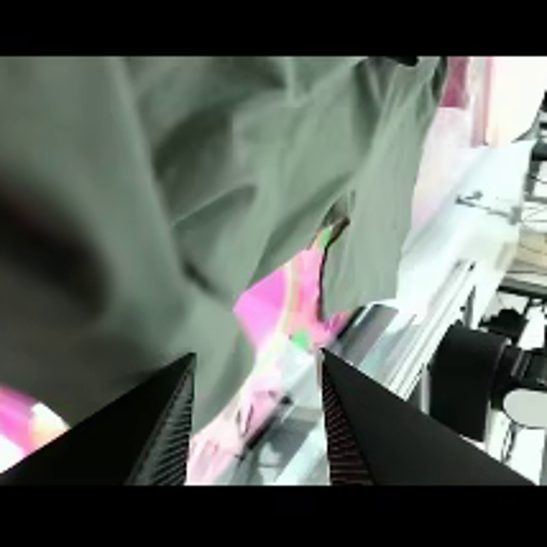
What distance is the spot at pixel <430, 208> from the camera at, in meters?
approx. 0.719 m
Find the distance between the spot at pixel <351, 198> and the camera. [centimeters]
approx. 51.7 cm
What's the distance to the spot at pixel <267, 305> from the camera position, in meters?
approx. 0.446 m
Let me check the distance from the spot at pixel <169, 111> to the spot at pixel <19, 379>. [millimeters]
approx. 147 mm
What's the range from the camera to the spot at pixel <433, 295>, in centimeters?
approx. 80.7 cm
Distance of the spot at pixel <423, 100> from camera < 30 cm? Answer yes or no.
no
